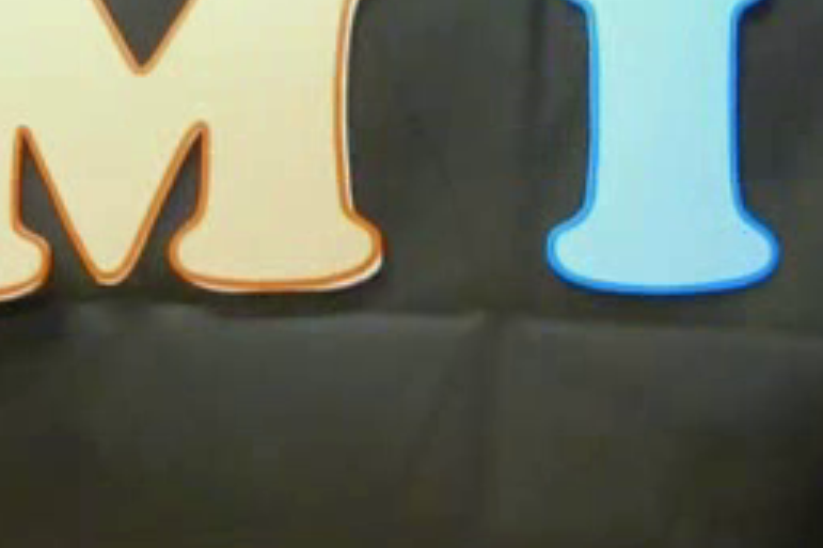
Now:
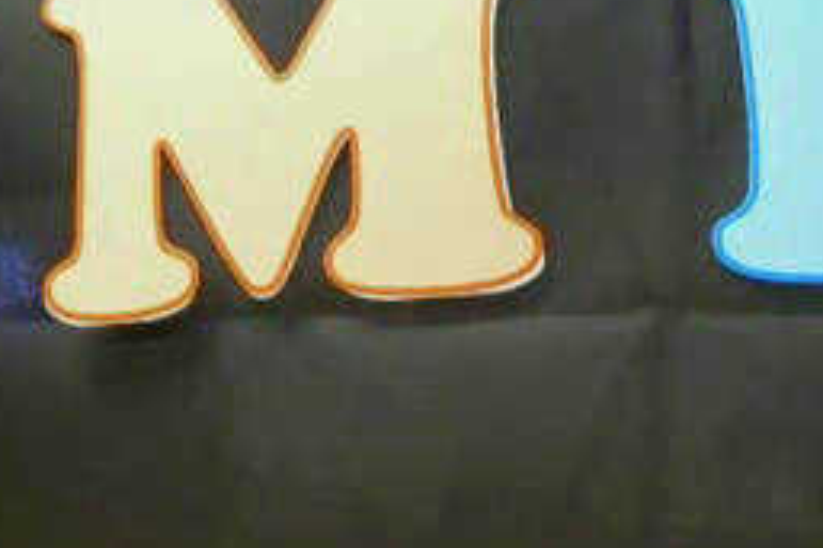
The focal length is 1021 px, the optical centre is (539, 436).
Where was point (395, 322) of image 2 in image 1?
[235, 312]
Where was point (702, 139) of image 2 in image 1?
[545, 148]
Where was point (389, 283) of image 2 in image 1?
[229, 275]
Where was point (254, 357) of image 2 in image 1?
[101, 340]
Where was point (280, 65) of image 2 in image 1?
[142, 58]
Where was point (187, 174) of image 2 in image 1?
[45, 161]
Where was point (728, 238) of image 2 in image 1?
[563, 246]
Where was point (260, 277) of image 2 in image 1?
[108, 263]
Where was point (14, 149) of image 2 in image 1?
out of view
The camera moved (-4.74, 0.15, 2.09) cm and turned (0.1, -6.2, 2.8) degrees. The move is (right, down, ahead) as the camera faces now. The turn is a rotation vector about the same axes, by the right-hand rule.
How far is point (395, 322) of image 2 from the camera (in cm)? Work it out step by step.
Same point in image 1: (235, 312)
Lens distortion: too large to triangulate
Depth ≈ 71.9 cm
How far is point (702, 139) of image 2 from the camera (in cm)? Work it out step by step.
Same point in image 1: (545, 148)
Lens distortion: too large to triangulate
Depth ≈ 69.9 cm
